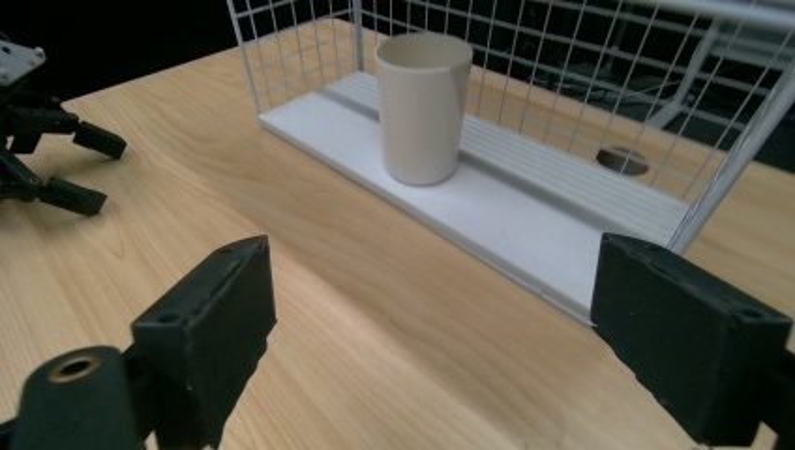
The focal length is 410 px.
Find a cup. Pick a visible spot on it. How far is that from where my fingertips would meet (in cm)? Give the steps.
Where the fingertips would meet: pixel (429, 248), depth: about 11.2 cm
Cup: pixel (422, 107), depth: about 29.2 cm
Ahead = object depth - fingertip depth = 29.2 - 11.2 = 18.0 cm
Right of the fingertips: about 1.0 cm
Down from the fingertips: about -9.0 cm
Total distance = sqrt(ahead^2 + right^2 + down^2) = sqrt(18.0^2 + 1.0^2 + (-9.0)^2) = 20.1 cm
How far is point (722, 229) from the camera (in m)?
0.329
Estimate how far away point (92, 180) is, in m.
0.381
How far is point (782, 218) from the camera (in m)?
0.338
